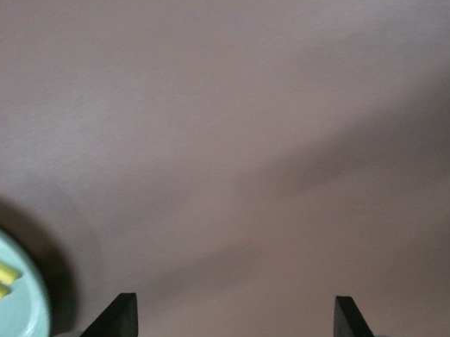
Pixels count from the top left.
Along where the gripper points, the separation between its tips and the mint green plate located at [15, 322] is 13.7 centimeters.
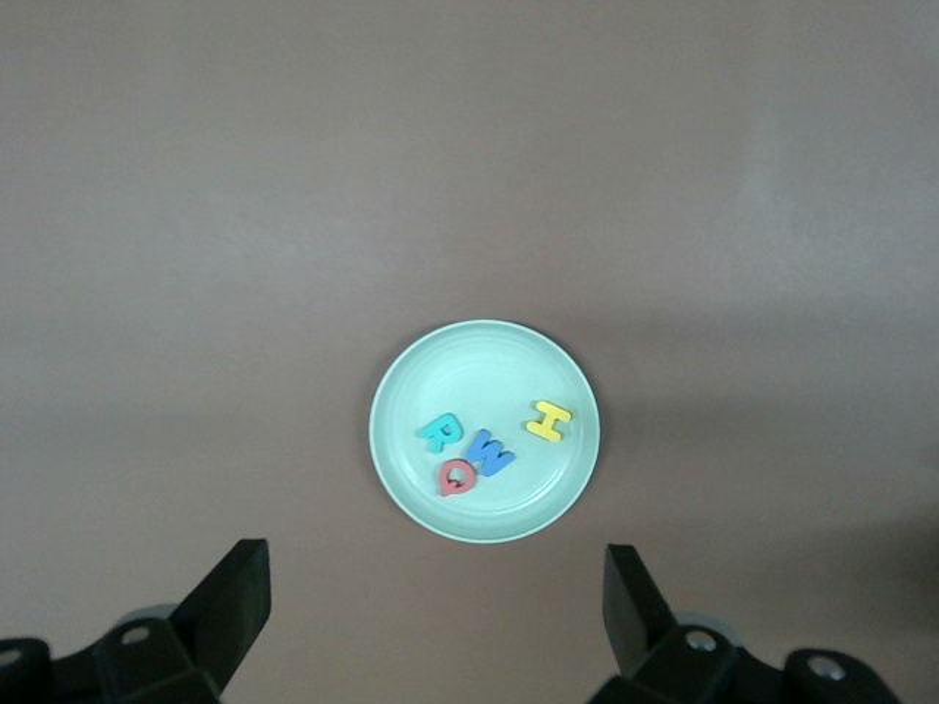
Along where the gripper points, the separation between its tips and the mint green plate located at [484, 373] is 35.0 centimeters.
